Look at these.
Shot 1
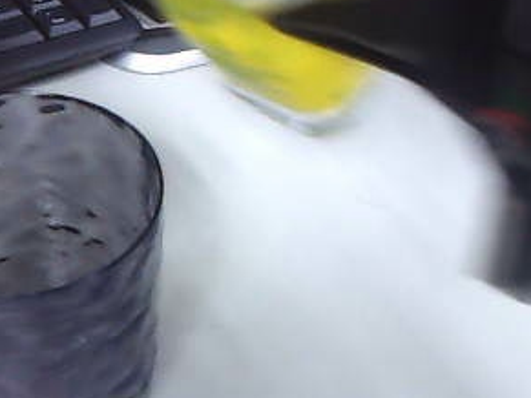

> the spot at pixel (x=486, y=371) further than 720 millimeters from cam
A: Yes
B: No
B
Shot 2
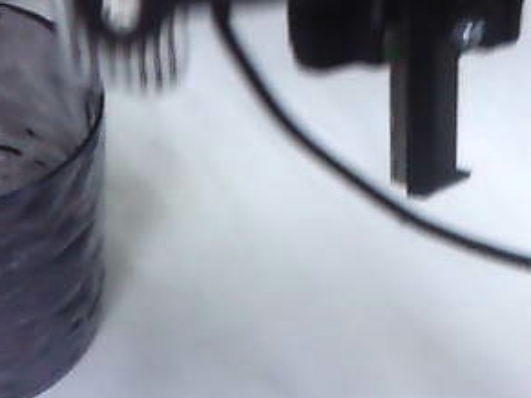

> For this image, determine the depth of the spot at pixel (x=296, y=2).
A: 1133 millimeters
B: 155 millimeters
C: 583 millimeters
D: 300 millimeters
B
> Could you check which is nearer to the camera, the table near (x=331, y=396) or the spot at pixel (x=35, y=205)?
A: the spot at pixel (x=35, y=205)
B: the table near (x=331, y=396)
A
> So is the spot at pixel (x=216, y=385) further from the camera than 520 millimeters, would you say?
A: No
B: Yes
A
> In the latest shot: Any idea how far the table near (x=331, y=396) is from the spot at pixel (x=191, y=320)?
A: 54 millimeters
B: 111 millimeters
A
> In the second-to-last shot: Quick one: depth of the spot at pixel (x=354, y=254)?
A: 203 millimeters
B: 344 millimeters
B
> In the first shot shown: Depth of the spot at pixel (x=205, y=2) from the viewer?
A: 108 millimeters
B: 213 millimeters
B
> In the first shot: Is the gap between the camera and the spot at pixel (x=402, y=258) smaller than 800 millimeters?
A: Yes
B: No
A
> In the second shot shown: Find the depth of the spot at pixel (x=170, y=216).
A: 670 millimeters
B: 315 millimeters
B
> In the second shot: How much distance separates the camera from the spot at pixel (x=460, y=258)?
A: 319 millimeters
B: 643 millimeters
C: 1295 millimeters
A
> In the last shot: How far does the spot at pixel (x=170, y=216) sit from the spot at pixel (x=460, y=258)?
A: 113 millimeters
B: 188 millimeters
A
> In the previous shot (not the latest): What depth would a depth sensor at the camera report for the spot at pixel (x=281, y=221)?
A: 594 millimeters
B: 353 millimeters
B
